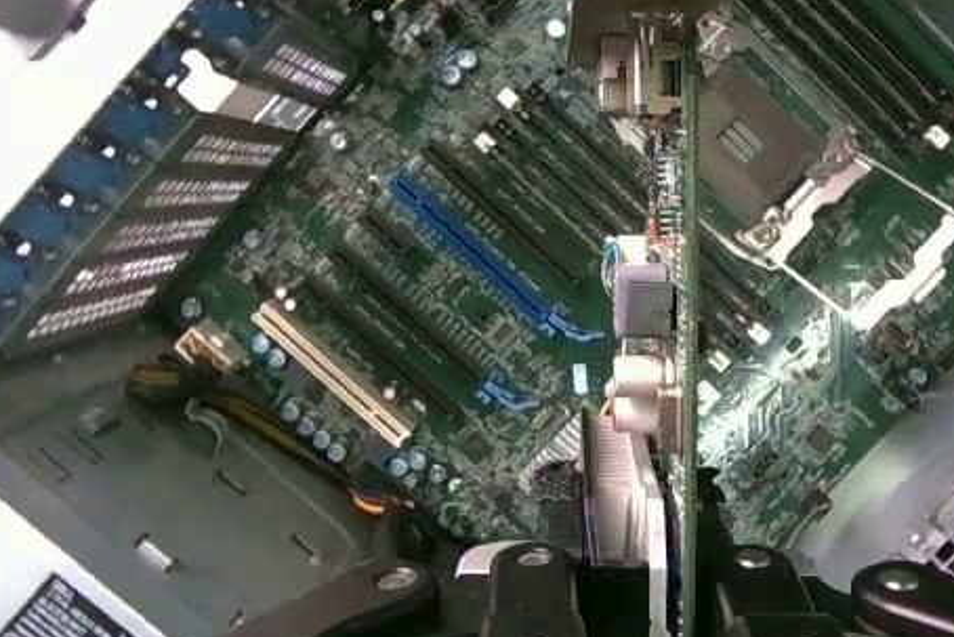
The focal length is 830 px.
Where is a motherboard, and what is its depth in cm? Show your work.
Location: (410, 286)
Endpoints: (361, 19), (870, 447)
Size in pixels = √((870 − 361)² + (447 − 19)²) = 665 px
Physical size ≈ 29.7 cm
Depth = focal length × physical size ÷ size in pixels = 830 × 29.7 ÷ 665 = 37.1 cm
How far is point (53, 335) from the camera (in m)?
0.292
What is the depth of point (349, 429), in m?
0.374
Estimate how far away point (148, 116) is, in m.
0.248
